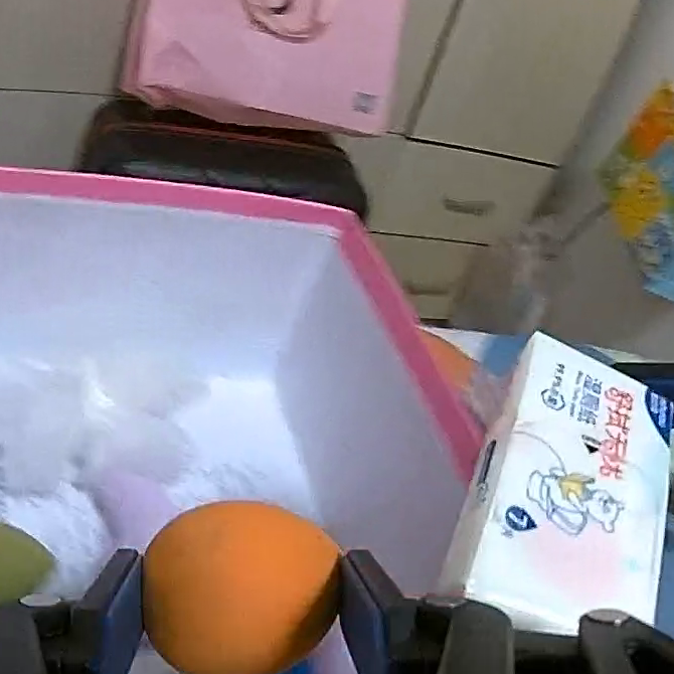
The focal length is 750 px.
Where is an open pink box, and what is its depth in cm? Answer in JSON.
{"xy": [118, 189], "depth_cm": 29.5}
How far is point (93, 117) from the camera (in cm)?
96.0
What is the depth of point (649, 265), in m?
0.902
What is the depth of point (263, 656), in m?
0.138
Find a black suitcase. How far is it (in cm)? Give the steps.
Pixel: (227, 159)
Endpoints: (85, 130), (361, 179)
Span in the image = √((361 - 85)² + (179 - 130)²) = 280 px
True span ≈ 35.0 cm
Distance = focal length · true span / span in the image = 750 · 35.0 / 280 = 93.8 cm
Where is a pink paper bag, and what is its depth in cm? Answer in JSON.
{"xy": [268, 23], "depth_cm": 80.4}
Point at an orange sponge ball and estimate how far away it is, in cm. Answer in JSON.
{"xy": [243, 593], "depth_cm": 13.8}
